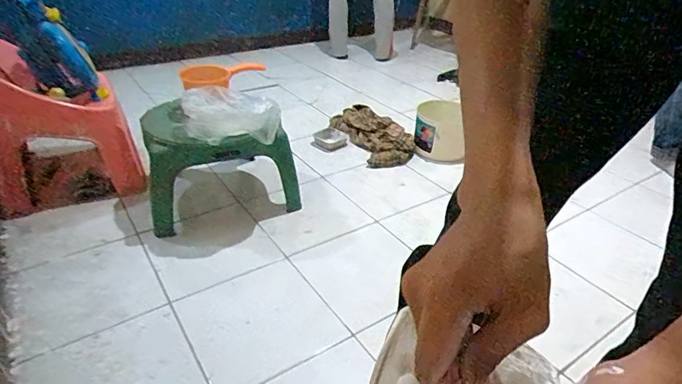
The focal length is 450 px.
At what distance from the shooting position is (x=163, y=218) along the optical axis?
3.693 ft

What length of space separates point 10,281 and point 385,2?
2.252 m

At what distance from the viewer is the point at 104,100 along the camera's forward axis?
3.811 feet

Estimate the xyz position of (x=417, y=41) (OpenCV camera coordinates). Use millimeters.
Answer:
(463, -911, 2723)

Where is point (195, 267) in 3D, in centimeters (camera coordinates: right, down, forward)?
(-34.3, 17.9, 106.4)

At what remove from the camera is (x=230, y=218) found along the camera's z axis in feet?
4.454

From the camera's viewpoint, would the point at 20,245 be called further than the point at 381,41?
No

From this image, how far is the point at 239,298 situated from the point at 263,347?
0.405 ft

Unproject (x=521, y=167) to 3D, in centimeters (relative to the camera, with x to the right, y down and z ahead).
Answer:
(11.2, -1.5, 27.8)

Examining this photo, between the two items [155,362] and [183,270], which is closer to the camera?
[155,362]

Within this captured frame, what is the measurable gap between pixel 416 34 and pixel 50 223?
88.01 inches

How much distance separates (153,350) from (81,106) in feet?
1.921

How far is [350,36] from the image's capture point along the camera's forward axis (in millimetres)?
2530

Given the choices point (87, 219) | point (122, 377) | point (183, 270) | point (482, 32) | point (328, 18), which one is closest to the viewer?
point (482, 32)

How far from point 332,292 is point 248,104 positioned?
516mm

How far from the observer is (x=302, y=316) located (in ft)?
3.449

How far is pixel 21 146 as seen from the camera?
1133 millimetres

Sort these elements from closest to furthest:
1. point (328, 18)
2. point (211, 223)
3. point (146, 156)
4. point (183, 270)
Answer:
point (183, 270) < point (211, 223) < point (146, 156) < point (328, 18)

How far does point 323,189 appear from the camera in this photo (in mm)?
1328

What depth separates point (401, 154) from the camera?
1524mm

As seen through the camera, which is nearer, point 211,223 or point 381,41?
point 211,223

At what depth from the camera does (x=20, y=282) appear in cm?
100.2

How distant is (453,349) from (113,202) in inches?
49.20
